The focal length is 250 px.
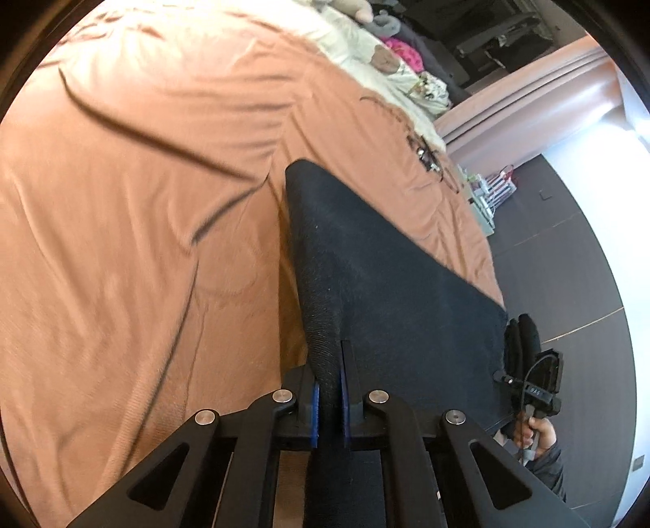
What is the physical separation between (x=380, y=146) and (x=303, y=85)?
0.628 ft

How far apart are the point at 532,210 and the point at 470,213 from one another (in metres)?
1.119

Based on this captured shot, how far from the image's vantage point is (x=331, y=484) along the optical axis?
9.9 cm

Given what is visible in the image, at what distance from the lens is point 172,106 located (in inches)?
7.00

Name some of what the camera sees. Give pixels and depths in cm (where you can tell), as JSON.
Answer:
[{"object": "dark denim pants", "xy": [365, 275]}, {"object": "brown bedspread", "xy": [141, 182], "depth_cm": 14.0}]

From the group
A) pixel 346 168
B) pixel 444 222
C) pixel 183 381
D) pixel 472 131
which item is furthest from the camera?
pixel 472 131

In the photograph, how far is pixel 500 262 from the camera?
134.6 centimetres

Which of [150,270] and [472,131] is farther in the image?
[472,131]

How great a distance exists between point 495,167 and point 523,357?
4.747 feet

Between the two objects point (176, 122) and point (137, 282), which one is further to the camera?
point (176, 122)

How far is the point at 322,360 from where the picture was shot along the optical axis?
4.43 inches

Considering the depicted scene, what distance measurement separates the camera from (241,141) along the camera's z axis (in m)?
0.221

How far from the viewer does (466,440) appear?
0.174ft

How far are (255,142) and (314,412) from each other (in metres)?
0.260

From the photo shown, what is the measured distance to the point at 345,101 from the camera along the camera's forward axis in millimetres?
422

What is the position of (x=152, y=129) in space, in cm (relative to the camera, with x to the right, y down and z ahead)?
(-15.9, -13.9, 15.6)

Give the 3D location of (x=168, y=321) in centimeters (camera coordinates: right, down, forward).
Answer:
(-9.5, 2.4, 12.8)

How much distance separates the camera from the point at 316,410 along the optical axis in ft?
0.250
